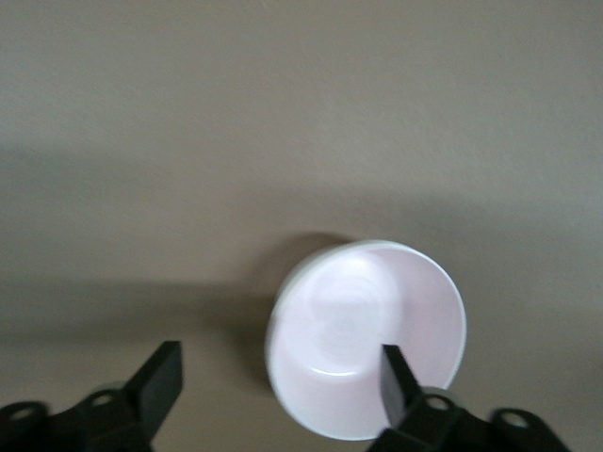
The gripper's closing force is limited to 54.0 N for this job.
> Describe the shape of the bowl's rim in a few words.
Round, like a circle
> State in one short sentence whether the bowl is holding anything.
The bowl is empty.
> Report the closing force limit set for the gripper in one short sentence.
The closing force limit is 54.0 N.
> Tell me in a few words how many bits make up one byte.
Eight bits
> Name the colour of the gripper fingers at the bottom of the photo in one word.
Black
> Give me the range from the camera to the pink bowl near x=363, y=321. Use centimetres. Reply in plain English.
Around 23.4 cm.
